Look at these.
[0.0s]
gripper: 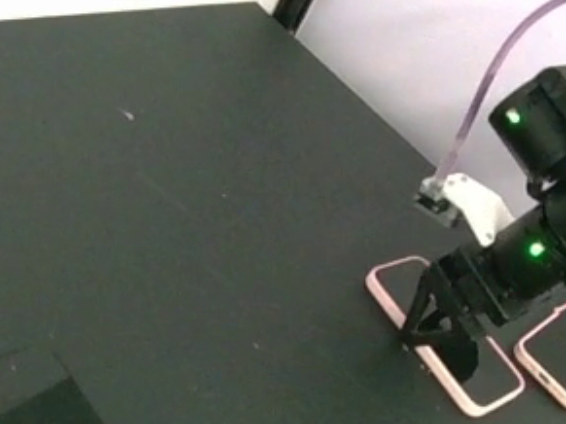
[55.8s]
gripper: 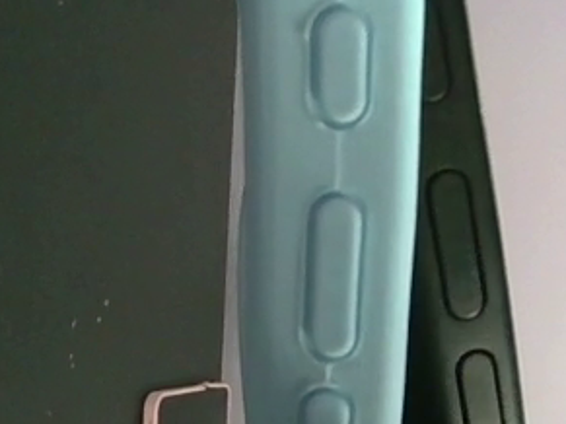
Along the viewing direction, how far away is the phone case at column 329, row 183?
2.0 inches

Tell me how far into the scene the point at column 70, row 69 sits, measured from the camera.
18.9 inches

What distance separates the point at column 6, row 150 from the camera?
16.6 inches

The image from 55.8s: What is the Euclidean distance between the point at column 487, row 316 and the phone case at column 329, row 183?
0.8 inches

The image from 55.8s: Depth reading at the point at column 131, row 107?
21.8 inches

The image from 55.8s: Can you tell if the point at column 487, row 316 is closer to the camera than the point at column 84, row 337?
Yes

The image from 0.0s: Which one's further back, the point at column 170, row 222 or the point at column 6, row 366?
The point at column 170, row 222

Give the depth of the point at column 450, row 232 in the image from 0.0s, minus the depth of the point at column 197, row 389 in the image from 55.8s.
4.6 inches

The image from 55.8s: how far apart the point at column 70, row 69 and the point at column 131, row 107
3.1 inches

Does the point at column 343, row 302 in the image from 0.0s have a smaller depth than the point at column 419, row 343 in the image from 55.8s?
No

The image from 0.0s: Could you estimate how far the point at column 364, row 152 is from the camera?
31.6 inches

